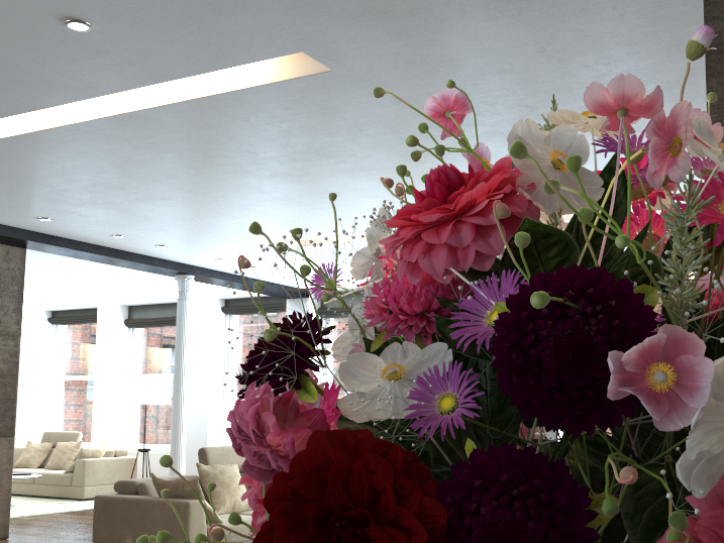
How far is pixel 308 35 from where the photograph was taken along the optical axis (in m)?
4.24

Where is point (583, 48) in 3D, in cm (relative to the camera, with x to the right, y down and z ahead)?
(106, -107, 427)

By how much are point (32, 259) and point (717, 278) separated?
10.9 meters

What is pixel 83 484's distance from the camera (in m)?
12.6

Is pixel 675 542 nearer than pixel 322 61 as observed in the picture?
Yes

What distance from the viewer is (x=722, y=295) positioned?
25.3 inches

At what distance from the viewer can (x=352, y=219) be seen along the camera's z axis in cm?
815

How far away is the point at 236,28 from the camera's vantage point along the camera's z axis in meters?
4.19

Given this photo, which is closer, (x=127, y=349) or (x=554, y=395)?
(x=554, y=395)

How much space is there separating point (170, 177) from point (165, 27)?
2715 mm

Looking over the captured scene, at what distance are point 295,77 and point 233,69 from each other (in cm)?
43

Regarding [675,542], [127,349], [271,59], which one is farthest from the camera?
[127,349]

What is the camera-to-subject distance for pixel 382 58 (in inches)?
176

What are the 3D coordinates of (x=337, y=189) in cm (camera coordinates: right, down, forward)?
(-19, -64, 707)

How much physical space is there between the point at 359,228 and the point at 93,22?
458 cm

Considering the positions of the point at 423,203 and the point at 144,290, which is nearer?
the point at 423,203

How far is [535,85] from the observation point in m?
4.76

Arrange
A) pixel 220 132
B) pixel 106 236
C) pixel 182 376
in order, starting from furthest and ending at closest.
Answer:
pixel 182 376
pixel 106 236
pixel 220 132

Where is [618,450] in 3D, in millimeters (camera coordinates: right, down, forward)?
(161, 113, 551)

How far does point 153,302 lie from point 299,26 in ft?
36.0

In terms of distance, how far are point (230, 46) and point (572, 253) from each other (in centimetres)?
411

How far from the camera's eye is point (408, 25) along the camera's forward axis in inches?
161

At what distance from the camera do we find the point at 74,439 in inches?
546
